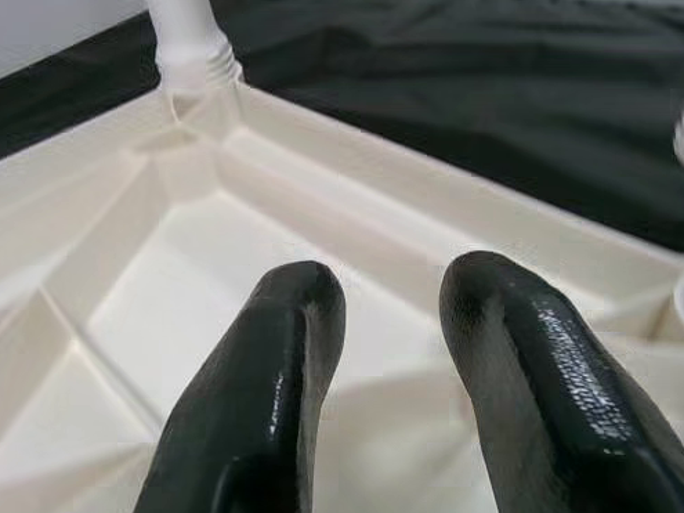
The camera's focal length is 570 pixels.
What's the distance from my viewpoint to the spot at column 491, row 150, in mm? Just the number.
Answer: 329
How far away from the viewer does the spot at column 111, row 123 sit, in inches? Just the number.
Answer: 14
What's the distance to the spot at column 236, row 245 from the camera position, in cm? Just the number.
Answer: 29
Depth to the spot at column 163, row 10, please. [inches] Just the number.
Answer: 13
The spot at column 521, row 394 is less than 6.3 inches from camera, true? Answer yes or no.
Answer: Yes
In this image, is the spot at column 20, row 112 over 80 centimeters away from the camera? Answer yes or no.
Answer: No
